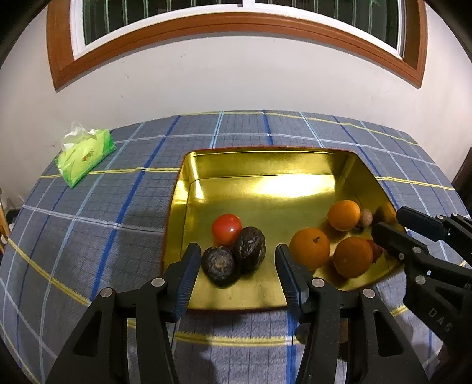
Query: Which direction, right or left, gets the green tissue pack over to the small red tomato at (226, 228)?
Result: right
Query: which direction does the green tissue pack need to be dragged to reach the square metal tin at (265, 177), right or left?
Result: right
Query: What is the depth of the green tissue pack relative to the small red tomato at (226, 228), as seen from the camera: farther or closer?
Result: farther
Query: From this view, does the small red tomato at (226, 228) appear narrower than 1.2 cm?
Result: No
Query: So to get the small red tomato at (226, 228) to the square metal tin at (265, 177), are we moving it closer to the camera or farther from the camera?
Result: farther
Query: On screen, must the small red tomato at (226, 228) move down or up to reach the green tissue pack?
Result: up
